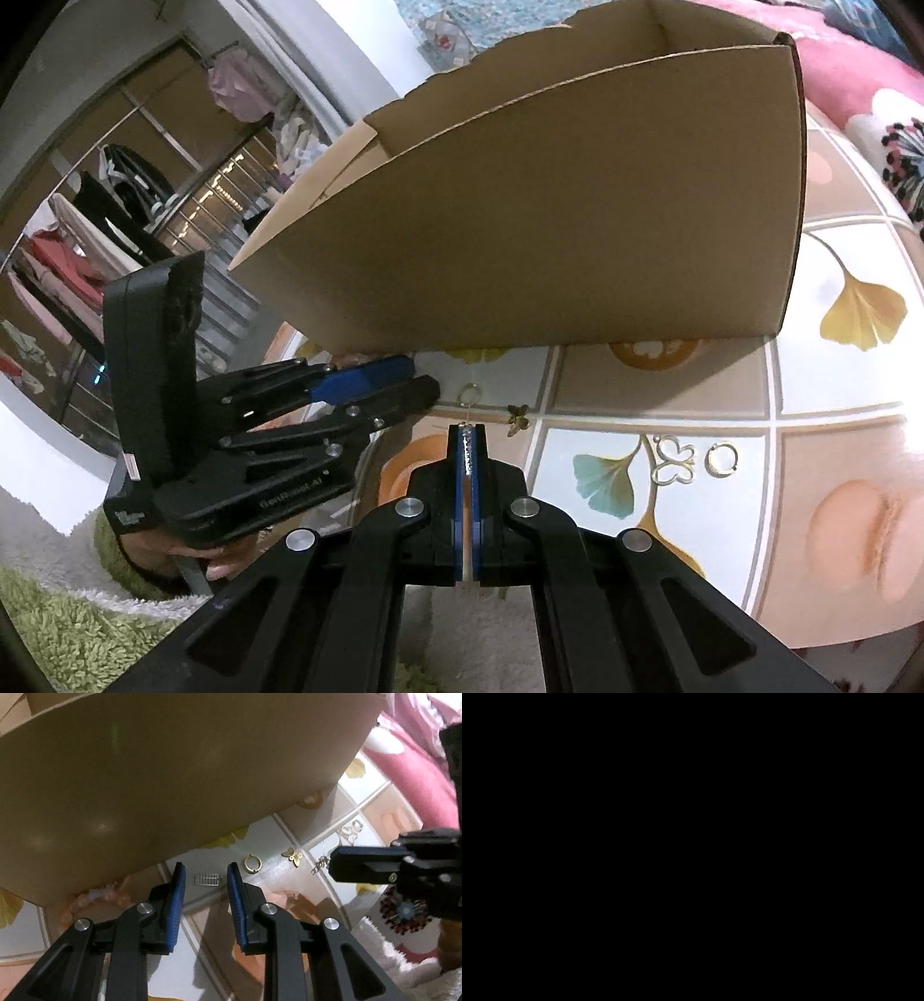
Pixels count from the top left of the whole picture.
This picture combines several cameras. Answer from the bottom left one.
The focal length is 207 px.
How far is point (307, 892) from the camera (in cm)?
12.5
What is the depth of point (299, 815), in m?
0.162
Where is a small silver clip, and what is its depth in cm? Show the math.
Position in the image: (207, 879)
Opposite edges: (193, 879), (219, 880)
Size in pixels = √((219 − 193)² + (880 − 879)²) = 26 px
Actual size ≈ 1.6 cm
Depth = focal length × actual size ÷ size in pixels = 207 × 1.6 ÷ 26 = 12.7 cm
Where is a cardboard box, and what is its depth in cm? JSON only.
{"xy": [153, 755], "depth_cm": 5.9}
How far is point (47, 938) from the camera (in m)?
0.092
